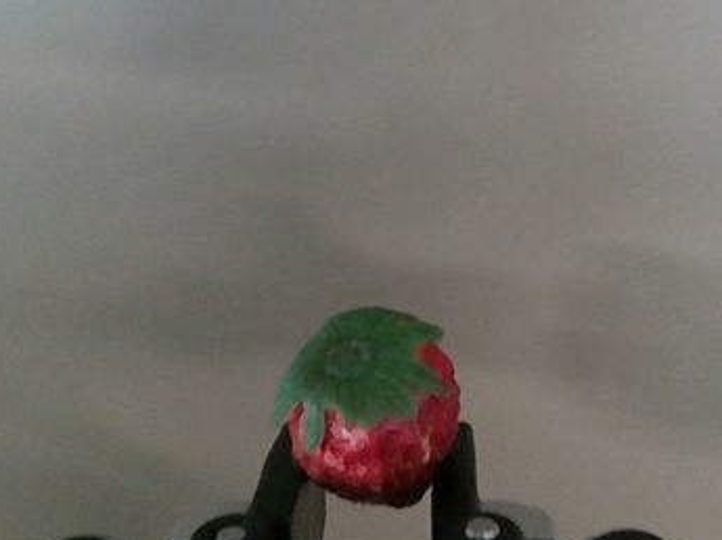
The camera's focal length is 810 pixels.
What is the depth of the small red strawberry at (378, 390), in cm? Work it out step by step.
Physical size ≈ 3.3 cm
Endpoints: (330, 487), (414, 319)
Apparent size = √((414 − 330)² + (487 − 319)²) = 188 px
Depth = focal length × physical size / apparent size = 810 × 3.3 / 188 = 14.2 cm
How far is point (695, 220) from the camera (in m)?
0.206
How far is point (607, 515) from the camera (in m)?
0.234
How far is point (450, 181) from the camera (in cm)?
21.8
